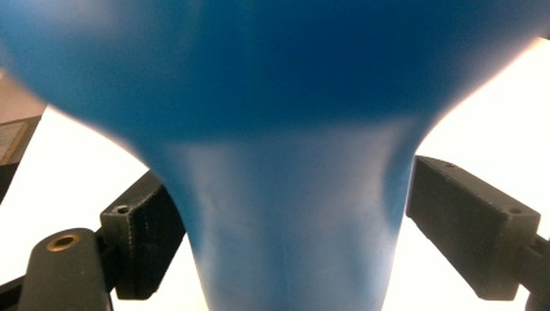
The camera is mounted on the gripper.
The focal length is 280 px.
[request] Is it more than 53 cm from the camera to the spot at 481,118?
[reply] No.
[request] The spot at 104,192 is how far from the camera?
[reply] About 19.9 cm.
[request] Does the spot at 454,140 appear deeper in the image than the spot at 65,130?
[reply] No.
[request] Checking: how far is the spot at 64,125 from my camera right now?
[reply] About 26.6 cm.
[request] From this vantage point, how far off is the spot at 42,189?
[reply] About 20.7 cm.
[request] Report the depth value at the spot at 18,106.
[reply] About 165.6 cm.
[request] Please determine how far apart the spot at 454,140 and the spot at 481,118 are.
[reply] About 4.1 cm.
